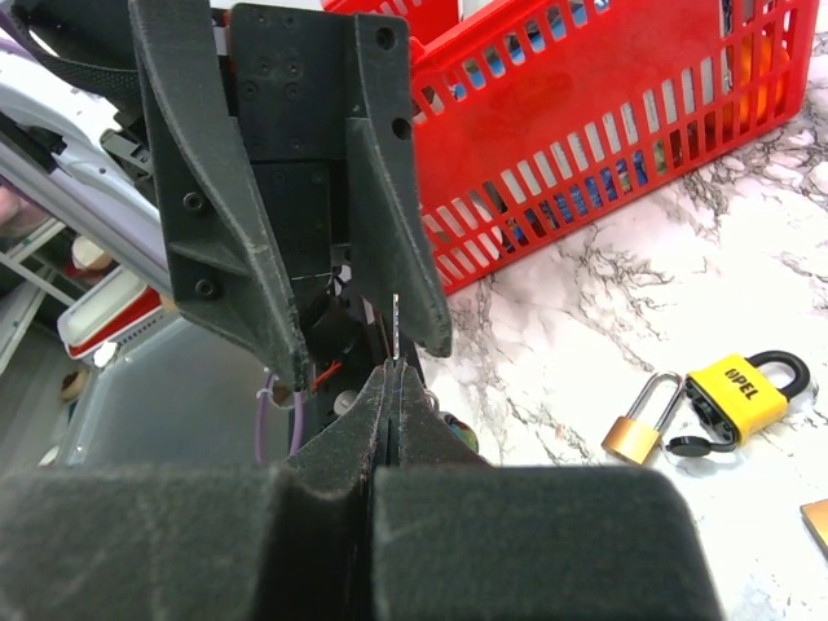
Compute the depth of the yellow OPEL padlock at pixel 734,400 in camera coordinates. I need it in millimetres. approx. 301 millimetres
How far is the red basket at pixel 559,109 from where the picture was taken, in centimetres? approx. 39 centimetres
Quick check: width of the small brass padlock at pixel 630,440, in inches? approx. 1 inch
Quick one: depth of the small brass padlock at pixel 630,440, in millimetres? approx. 334 millimetres
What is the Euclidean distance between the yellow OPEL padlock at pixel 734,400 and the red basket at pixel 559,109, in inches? approx. 9 inches
